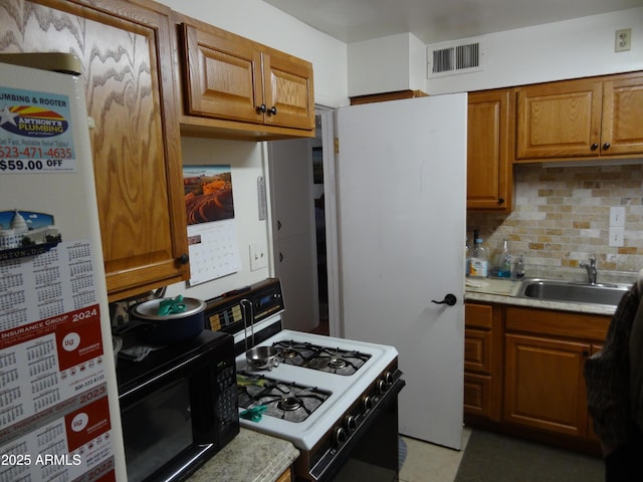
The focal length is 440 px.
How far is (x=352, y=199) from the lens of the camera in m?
2.62

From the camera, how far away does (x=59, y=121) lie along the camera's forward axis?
0.64 metres

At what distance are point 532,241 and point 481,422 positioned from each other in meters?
1.20

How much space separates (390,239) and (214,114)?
144 centimetres

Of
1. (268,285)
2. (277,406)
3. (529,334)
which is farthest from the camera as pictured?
(529,334)

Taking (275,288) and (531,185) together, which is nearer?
(275,288)

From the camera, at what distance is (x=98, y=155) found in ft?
3.38

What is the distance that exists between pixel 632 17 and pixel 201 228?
98.1 inches

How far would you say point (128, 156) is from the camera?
1.10 metres

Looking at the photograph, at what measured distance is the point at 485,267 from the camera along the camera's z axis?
289cm

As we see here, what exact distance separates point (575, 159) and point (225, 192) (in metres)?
1.95

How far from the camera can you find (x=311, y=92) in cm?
182

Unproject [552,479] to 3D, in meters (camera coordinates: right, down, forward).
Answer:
(1.18, 1.22, 2.26)

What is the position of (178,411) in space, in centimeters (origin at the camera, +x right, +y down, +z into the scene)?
(-37, 44, 113)

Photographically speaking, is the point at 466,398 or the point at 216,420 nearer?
the point at 216,420

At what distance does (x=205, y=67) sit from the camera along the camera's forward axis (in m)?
1.32

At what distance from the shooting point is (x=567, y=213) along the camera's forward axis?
9.14ft

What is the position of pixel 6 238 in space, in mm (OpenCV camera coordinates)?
(-410, -3, 573)

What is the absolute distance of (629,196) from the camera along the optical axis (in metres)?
2.62

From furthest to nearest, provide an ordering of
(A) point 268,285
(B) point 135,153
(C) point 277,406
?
(A) point 268,285 → (C) point 277,406 → (B) point 135,153

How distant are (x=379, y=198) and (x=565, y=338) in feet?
4.13

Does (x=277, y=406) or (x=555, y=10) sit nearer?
(x=277, y=406)

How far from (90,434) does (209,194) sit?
1.23 m
